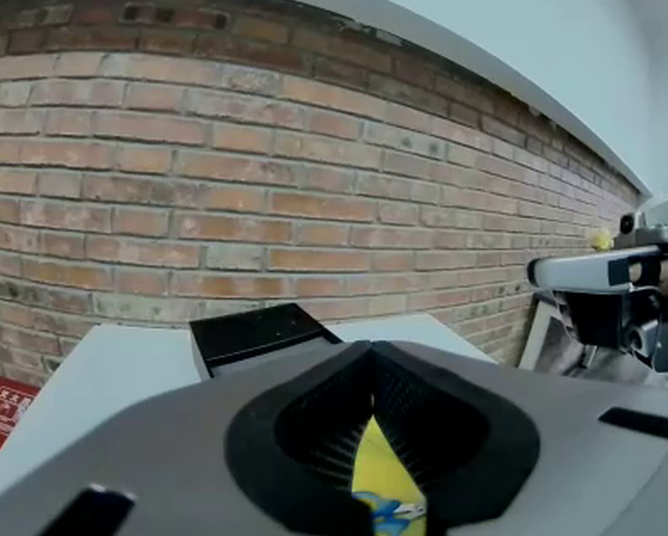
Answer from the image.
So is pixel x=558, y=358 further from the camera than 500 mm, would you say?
yes
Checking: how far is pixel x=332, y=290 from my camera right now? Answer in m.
About 0.597 m.
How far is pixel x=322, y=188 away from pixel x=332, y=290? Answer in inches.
It's about 9.1 in.
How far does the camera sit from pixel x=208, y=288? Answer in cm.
It's roughly 51.2 cm from the lens.
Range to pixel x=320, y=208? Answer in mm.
I'd say 530 mm.
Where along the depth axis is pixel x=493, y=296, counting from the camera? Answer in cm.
About 80.1 cm.
